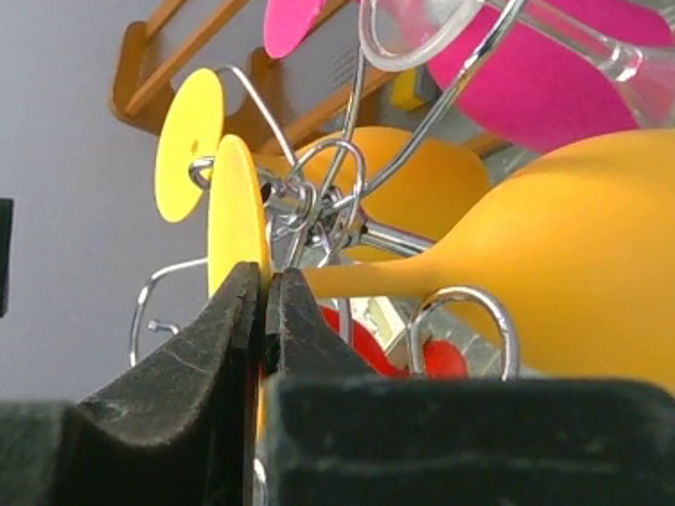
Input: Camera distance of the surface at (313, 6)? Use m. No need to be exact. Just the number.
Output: 0.26
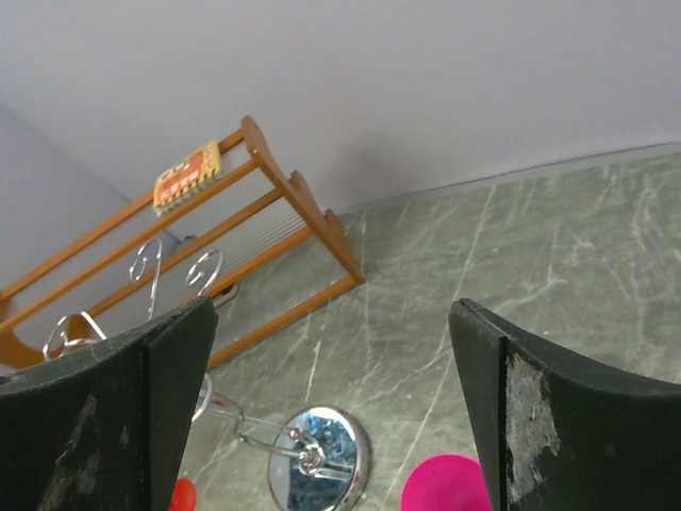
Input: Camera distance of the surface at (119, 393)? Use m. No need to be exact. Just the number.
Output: 0.09
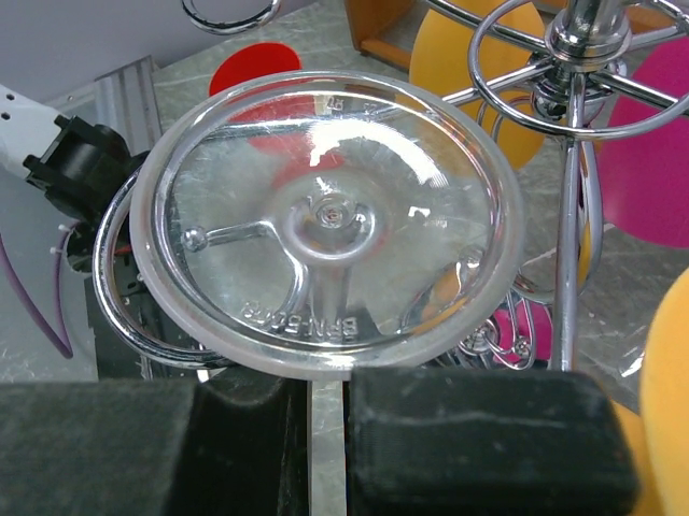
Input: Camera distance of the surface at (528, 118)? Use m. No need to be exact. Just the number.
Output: 0.10
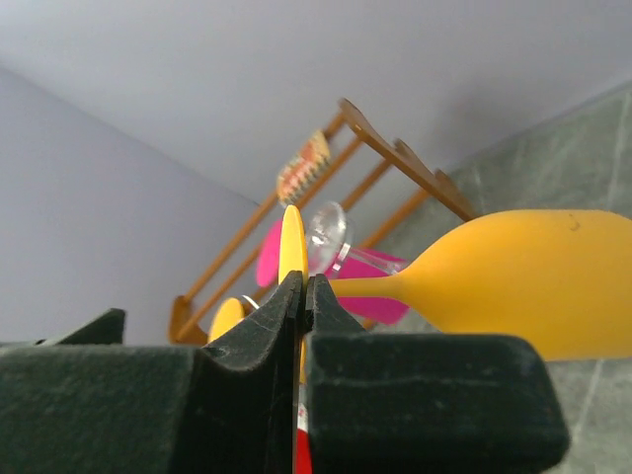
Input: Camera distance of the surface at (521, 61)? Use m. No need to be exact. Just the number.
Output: 0.57
